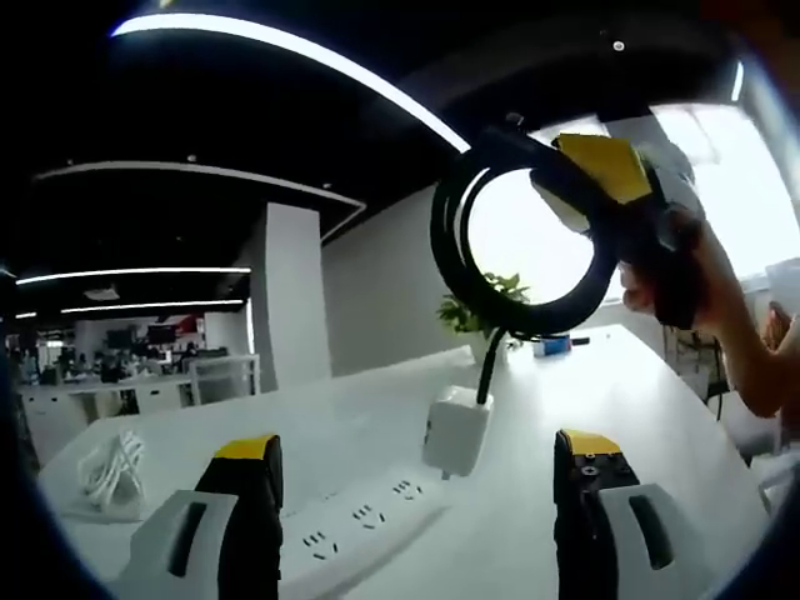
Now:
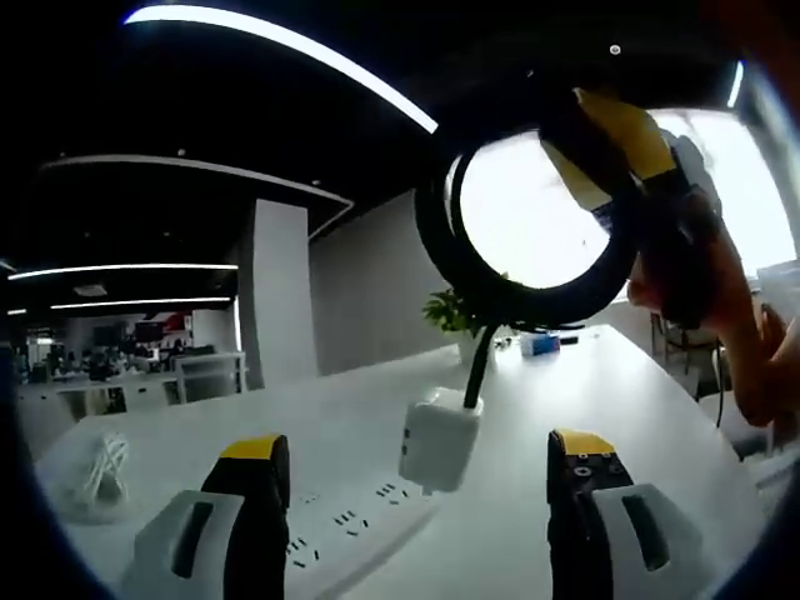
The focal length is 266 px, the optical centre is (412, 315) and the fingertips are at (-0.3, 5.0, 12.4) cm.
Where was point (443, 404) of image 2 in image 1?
[458, 401]
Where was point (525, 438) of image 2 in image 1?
[536, 436]
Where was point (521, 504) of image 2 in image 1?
[532, 501]
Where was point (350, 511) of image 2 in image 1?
[367, 506]
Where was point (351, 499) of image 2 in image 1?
[368, 494]
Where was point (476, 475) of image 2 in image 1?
[488, 472]
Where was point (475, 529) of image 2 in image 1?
[487, 523]
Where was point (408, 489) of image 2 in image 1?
[422, 485]
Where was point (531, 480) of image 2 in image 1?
[542, 477]
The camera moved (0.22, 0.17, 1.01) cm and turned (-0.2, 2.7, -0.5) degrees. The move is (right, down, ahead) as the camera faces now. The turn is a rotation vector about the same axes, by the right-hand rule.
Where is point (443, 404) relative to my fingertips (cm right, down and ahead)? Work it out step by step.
Match in image 1: (458, 401)
Lens distortion: small
Corrected for the turn = (458, 401) rotated by (0.2, -2.7, 0.5) degrees = (444, 400)
Disparity in y = 400 - 404 = -4 px, too small to triangulate
Depth by eye ≈ 10.0 cm
Right of the camera ≈ 1.2 cm
Down from the camera ≈ 3.5 cm
From the fingertips = (right, down, depth) - fingertips = (1.2, 3.5, 10.0) - (-0.3, 5.0, 12.4) = (1.5, -1.5, -2.4) cm
Would closing now pinch that exact spot? maybe
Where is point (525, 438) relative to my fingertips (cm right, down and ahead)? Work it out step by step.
Match in image 1: (536, 436)
Lens distortion: too large to triangulate
Depth by eye ≈ 28.7 cm
Right of the camera ≈ 14.2 cm
Down from the camera ≈ 15.4 cm
From the fingertips = (right, down, depth) - fingertips = (14.2, 15.4, 28.7) - (-0.3, 5.0, 12.4) = (14.5, 10.4, 16.3) cm
Would closing now pinch that exact spot? no
